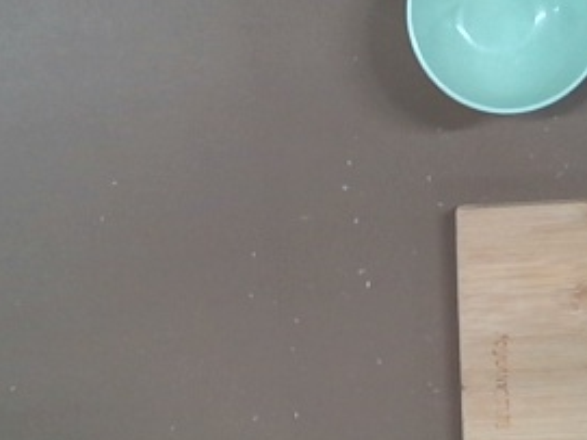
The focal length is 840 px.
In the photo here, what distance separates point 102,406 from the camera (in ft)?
2.011

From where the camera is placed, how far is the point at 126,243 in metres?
0.590

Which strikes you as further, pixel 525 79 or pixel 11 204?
pixel 11 204

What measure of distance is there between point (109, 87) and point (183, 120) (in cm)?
5.4

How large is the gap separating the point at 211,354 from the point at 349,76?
21.6 centimetres

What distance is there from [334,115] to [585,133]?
167 mm

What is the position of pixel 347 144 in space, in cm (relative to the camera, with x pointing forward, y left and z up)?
(56.2, -3.7, 5.1)

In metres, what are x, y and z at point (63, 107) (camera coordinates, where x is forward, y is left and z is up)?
(0.579, 0.155, 0.076)

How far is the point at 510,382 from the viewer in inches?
22.19

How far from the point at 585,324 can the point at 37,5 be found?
16.66 inches

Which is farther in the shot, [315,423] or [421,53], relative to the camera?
[315,423]

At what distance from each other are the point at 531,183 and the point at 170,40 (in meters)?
0.259

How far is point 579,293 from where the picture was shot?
0.548m

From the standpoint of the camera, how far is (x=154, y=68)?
0.568m

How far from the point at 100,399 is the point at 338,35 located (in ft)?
1.011

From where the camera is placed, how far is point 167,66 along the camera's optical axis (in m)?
0.567

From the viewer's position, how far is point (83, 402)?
0.614 meters

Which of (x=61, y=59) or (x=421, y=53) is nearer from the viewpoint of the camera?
(x=421, y=53)

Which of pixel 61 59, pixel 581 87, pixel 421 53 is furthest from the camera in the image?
pixel 61 59

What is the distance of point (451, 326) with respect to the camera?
22.61 inches

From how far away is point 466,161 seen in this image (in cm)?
55.5

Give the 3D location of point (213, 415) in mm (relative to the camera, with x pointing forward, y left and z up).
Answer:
(605, 57, -140)

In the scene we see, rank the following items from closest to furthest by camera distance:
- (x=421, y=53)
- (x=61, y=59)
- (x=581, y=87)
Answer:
(x=421, y=53), (x=581, y=87), (x=61, y=59)
